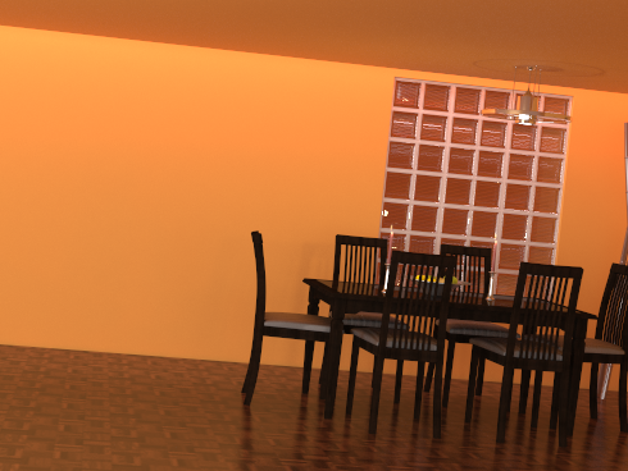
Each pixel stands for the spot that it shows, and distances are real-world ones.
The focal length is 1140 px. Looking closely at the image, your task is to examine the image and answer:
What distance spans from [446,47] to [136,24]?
143cm

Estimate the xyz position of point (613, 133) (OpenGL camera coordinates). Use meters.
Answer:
(1.76, 0.60, -6.83)

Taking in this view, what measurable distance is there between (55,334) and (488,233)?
2568 mm

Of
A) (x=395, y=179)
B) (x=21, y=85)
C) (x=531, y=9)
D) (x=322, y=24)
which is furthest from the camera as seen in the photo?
(x=395, y=179)

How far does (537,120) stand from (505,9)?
1796 mm

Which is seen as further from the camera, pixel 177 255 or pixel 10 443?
pixel 177 255

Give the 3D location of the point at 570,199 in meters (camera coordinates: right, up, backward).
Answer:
(1.51, 0.22, -6.80)

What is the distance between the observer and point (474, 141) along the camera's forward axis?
263 inches

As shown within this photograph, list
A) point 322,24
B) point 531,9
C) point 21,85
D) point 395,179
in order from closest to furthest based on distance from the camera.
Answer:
point 531,9
point 322,24
point 21,85
point 395,179

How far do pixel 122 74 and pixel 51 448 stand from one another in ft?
9.03

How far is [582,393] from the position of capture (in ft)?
22.0

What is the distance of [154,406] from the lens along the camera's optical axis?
503 centimetres

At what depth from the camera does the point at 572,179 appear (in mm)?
6799

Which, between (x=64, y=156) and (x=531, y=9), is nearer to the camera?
(x=531, y=9)

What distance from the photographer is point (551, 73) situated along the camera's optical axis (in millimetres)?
5735

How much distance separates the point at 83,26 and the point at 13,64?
881 millimetres

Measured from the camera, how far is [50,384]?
17.3 feet

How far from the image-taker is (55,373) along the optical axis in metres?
5.56

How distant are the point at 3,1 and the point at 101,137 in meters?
1.50

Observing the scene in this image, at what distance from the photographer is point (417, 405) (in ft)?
17.7

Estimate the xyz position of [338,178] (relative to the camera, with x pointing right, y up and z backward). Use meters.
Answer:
(0.14, 0.33, -6.54)

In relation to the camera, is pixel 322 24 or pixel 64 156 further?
pixel 64 156

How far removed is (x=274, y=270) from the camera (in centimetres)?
650
